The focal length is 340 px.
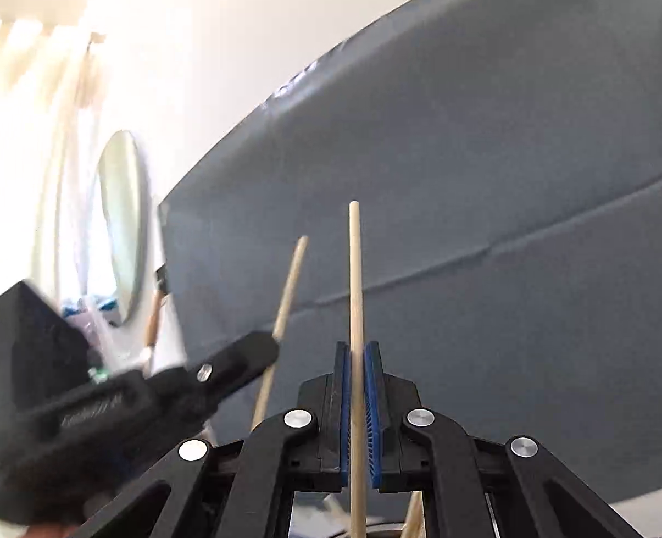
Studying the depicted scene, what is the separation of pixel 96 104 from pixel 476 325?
165.6 centimetres

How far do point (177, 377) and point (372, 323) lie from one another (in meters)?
0.256

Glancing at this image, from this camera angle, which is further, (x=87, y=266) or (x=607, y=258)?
(x=87, y=266)

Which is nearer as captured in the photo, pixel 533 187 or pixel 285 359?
pixel 533 187

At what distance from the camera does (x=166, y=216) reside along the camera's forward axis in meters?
0.643

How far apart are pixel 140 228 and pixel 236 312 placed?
1.313ft

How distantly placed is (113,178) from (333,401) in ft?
3.431

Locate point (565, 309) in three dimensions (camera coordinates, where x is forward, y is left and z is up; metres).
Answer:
(0.239, -0.201, -0.035)

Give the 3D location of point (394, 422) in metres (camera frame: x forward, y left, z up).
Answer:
(0.080, -0.016, -0.039)

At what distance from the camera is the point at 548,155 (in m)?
0.239

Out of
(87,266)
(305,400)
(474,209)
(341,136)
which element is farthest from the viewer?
(87,266)

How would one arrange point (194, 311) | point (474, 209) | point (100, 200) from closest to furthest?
1. point (474, 209)
2. point (194, 311)
3. point (100, 200)

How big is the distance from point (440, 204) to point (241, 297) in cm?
31.5

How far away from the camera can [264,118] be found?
443 mm

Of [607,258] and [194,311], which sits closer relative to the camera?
[607,258]

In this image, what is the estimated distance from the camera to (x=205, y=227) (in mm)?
544

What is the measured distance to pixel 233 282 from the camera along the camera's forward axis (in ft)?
1.644

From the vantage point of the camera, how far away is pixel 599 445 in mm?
213

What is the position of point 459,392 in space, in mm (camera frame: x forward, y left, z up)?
(302, -126, -122)

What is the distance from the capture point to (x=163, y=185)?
0.653m

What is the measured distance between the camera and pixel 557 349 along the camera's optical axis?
0.244 meters

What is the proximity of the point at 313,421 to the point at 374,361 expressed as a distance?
3.8cm

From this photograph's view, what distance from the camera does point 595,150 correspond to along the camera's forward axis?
21.2 centimetres
